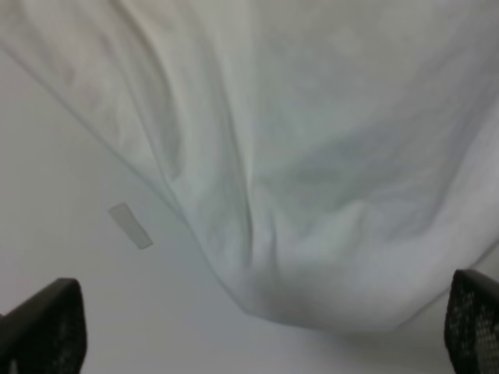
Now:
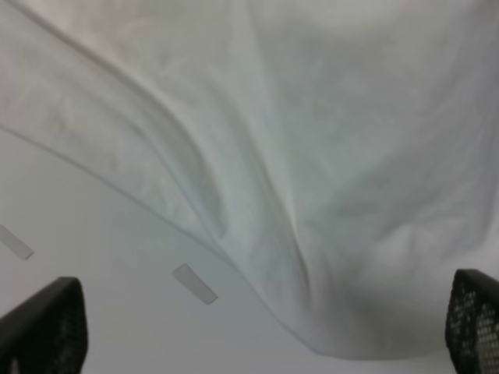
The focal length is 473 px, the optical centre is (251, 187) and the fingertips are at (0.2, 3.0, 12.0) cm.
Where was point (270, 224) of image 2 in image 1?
[226, 174]
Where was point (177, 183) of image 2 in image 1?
[136, 113]
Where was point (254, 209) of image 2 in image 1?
[213, 156]
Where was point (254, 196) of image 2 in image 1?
[216, 142]
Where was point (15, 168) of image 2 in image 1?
out of view
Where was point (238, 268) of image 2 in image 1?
[182, 215]
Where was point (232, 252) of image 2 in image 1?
[181, 197]
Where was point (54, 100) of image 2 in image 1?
out of view
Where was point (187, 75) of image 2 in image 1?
out of view
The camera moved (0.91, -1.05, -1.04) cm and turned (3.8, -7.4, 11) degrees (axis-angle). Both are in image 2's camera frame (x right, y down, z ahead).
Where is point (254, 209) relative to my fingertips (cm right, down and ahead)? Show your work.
Same point in image 1: (213, 156)
Lens distortion: small
Without the rotation = (213, 156) rotated by (-3.8, 7.4, -11) degrees = (272, 189)
Disparity in y = 189 - 209 = -20 px
Pixels from centre = 189 - 187 = 2 px
Depth = (focal length * move down - pixels from centre * move ahead) / disparity = (473 * (-1.05) - 2 * (-1.04)) / (-20) = (-496.65 - (-2.08)) / (-20) = -494.57 / (-20) = 24.7 cm
Right of the camera = (x - centre x) * depth / focal length = (254 - 251) * 24.7 / 473 = 0.2 cm
Down from the camera = (y - centre y) * depth / focal length = (209 - 187) * 24.7 / 473 = 1.1 cm
Offset = (right, down, depth) - fingertips = (0.2, 1.1, 24.7) - (0.2, 3.0, 12.0) = (0.0, -1.9, 12.7) cm
Between the fingers? no
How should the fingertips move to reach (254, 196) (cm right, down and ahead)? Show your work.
Same point in image 1: (216, 142)
Lens distortion: small
Without the rotation = (216, 142) rotated by (-3.8, 7.4, -11) degrees = (272, 175)
Disparity in y = 175 - 196 = -21 px
Pixels from centre = 175 - 187 = -12 px
Depth = (focal length * move down - pixels from centre * move ahead) / disparity = (473 * (-1.05) - (-12) * (-1.04)) / (-21) = (-496.65 - 12.48) / (-21) = -509.13 / (-21) = 24.2 cm
Right of the camera = (x - centre x) * depth / focal length = (254 - 251) * 24.2 / 473 = 0.2 cm
Down from the camera = (y - centre y) * depth / focal length = (196 - 187) * 24.2 / 473 = 0.5 cm
Offset = (right, down, depth) - fingertips = (0.2, 0.5, 24.2) - (0.2, 3.0, 12.0) = (0.0, -2.5, 12.2) cm
Between the fingers? no
